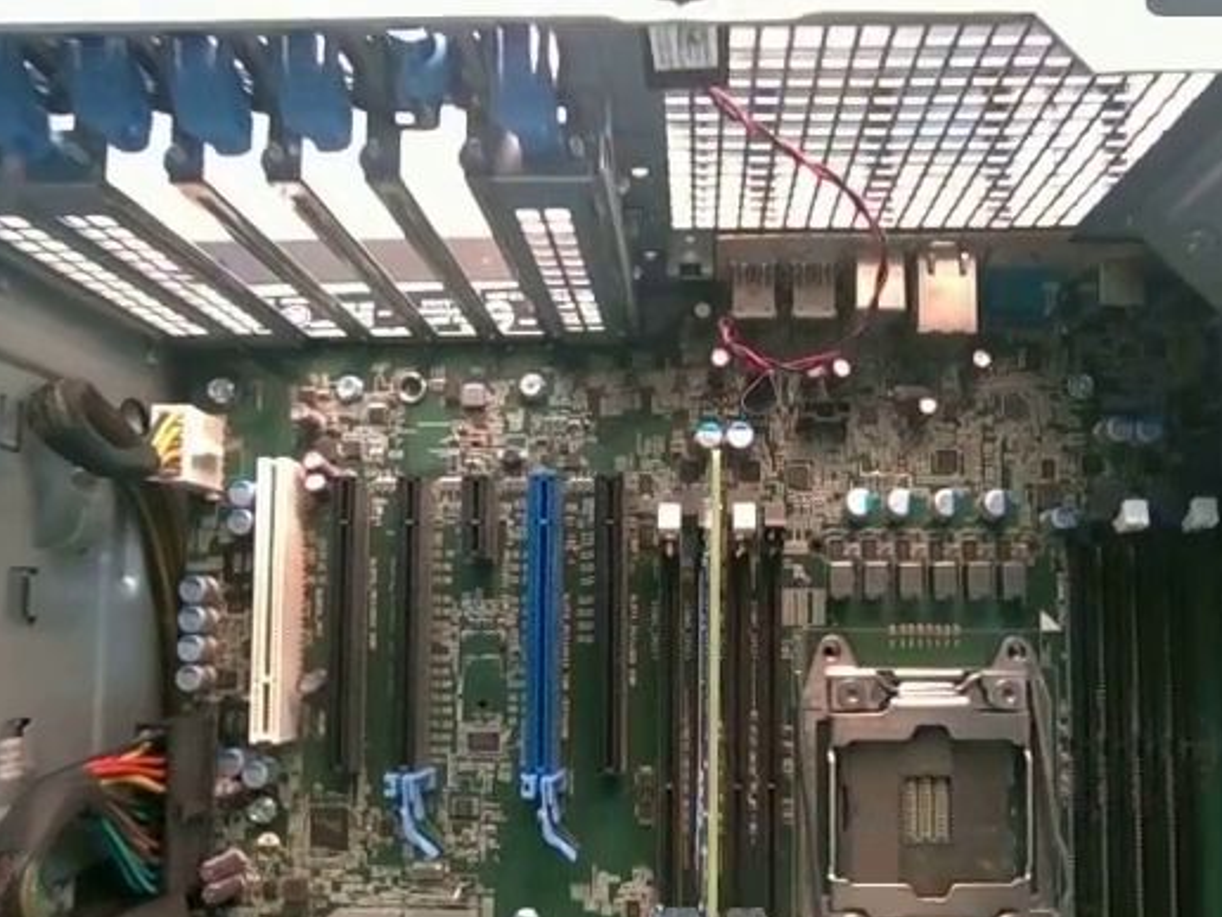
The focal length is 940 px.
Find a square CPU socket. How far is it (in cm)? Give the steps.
Position in the image: (929, 811)
Edge pixels: (796, 810), (1046, 784)
Apparent span = sqrt((1046 - 796)**2 + (810 - 784)**2) = 251 px
Real span ~ 7.6 cm
Distance from the camera = focal length * real span / apparent span = 940 * 7.6 / 251 = 28.5 cm
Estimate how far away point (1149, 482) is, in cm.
28.5
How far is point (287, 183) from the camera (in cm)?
19.1
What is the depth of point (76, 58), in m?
0.172
